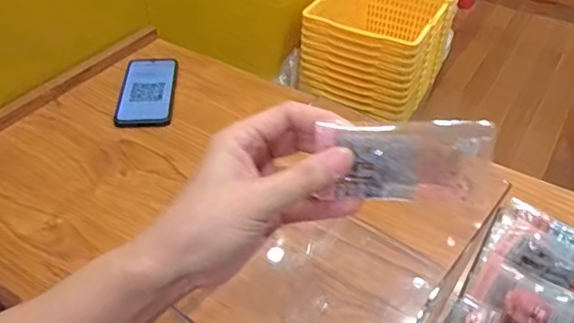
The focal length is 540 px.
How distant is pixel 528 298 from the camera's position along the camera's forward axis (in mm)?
316

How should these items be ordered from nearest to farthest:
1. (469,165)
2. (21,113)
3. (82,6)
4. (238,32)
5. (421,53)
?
(469,165), (21,113), (82,6), (421,53), (238,32)

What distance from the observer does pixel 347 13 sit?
1.683 meters

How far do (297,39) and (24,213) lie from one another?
923 millimetres

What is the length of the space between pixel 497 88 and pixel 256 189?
215.7cm

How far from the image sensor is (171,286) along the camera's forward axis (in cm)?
28.9

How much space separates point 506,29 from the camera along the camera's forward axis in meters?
2.539

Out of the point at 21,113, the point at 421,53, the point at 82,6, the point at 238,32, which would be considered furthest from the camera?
the point at 238,32

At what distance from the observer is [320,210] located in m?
0.310

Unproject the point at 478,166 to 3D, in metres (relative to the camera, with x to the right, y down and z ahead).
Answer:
(0.101, 0.003, 0.282)

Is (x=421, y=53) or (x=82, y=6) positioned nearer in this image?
(x=82, y=6)

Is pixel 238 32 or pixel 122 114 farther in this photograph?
pixel 238 32

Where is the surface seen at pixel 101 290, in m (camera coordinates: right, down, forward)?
(-0.099, 0.069, 0.285)

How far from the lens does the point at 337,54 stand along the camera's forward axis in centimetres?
139.0

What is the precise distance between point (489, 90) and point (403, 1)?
2.594 ft

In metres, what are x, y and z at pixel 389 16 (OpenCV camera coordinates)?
(0.322, -0.455, 1.676)

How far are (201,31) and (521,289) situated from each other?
4.415 ft

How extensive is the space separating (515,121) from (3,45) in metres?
1.787

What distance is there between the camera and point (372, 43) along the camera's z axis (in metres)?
1.335

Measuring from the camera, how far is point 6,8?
31.39 inches

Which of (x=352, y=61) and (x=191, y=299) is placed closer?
(x=191, y=299)

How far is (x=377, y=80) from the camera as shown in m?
1.394

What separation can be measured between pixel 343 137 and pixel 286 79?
111.6 centimetres
